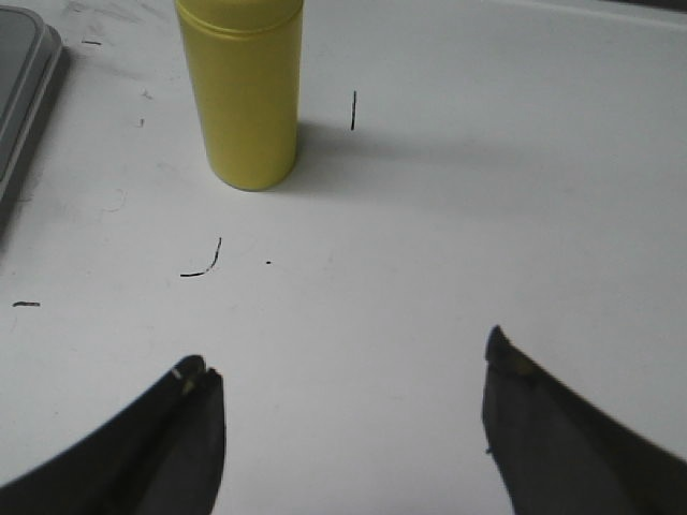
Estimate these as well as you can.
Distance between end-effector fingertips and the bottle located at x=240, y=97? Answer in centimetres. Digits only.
21.2
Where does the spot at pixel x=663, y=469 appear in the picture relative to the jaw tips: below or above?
below
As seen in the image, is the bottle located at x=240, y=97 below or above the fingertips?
above
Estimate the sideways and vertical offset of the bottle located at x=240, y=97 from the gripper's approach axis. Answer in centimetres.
5.8 left, 4.5 up
